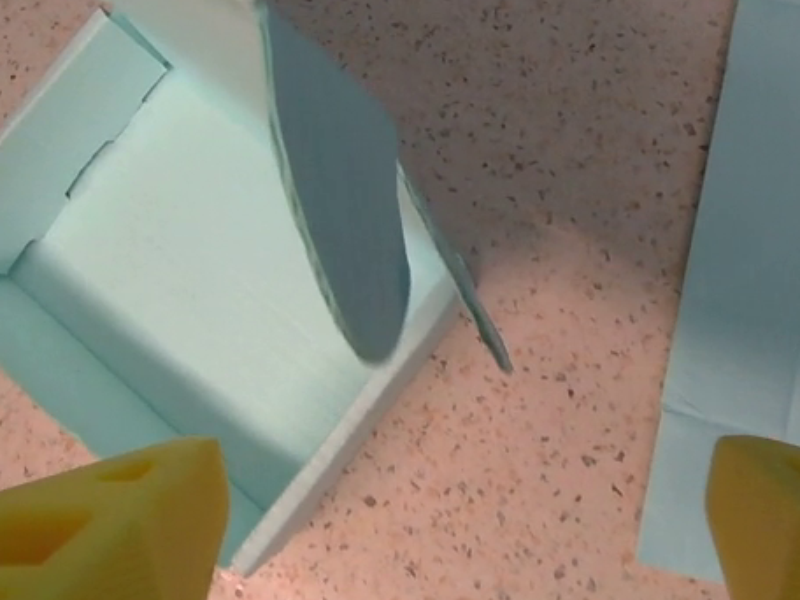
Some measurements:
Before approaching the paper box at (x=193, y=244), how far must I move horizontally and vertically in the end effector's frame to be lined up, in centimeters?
left 9.6cm and down 4.6cm

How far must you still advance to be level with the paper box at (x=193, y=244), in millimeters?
approximately 148mm

